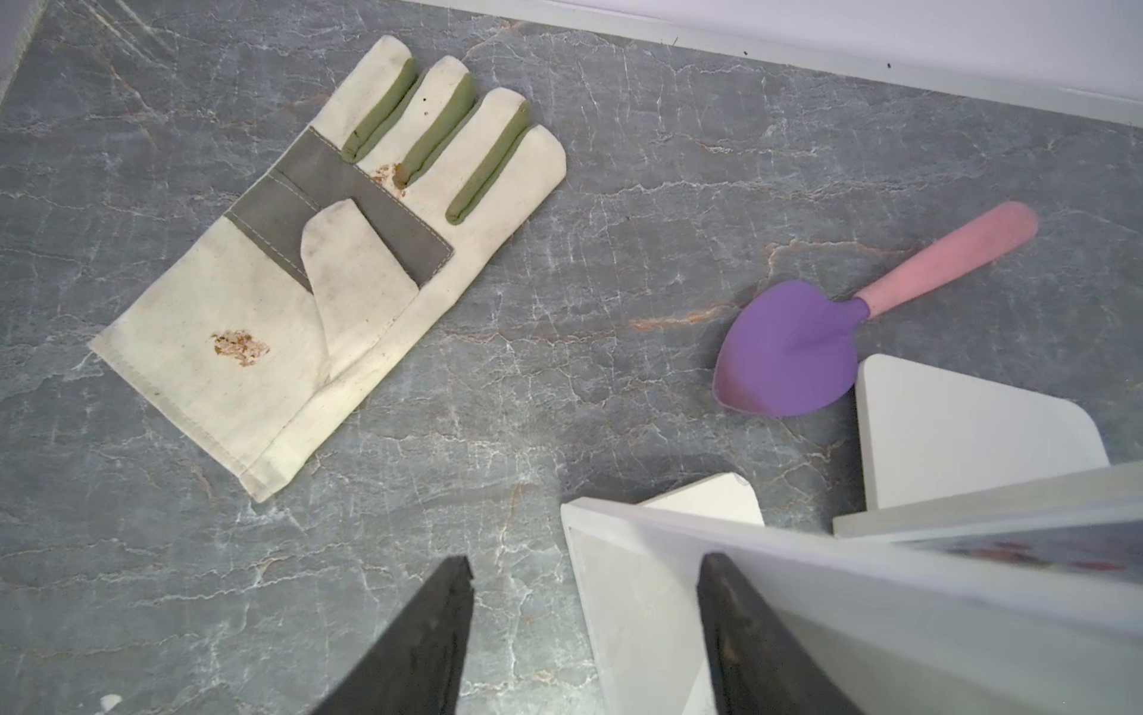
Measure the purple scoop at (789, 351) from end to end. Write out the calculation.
True size ≈ 8.2 cm
Endpoints: (776, 416), (804, 282)
Apparent size = √((804 − 776)² + (416 − 282)²) = 137 px
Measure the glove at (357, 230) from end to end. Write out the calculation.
True size ≈ 24.0 cm
Endpoints: (177, 425), (477, 102)
Apparent size = √((477 − 177)² + (425 − 102)²) = 441 px
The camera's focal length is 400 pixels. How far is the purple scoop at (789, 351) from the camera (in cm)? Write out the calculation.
Depth = focal length × true size / apparent size = 400 × 8.2 / 137 = 23.9 cm
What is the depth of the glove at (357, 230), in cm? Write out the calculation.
Depth = focal length × true size / apparent size = 400 × 24.0 / 441 = 21.8 cm
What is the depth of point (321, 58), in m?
0.27
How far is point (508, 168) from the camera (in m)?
0.25
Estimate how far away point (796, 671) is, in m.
0.06
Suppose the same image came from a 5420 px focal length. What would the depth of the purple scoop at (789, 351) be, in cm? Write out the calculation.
Depth = focal length × true size / apparent size = 5420 × 8.2 / 137 = 324.4 cm
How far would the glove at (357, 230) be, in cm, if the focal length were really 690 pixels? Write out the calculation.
Depth = focal length × true size / apparent size = 690 × 24.0 / 441 = 37.6 cm
